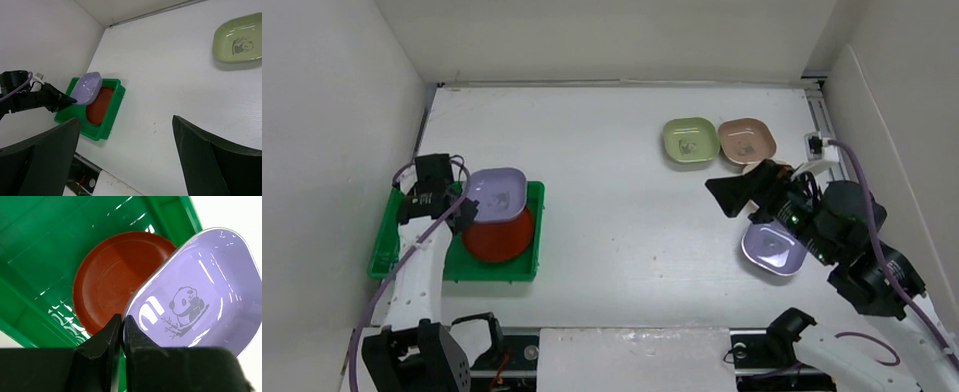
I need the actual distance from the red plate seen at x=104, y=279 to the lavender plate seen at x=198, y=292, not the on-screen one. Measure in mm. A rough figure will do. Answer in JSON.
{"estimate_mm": 130}
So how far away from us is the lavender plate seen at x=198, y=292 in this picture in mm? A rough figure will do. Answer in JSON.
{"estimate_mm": 172}
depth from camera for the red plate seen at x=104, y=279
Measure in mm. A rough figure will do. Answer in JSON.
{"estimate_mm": 246}
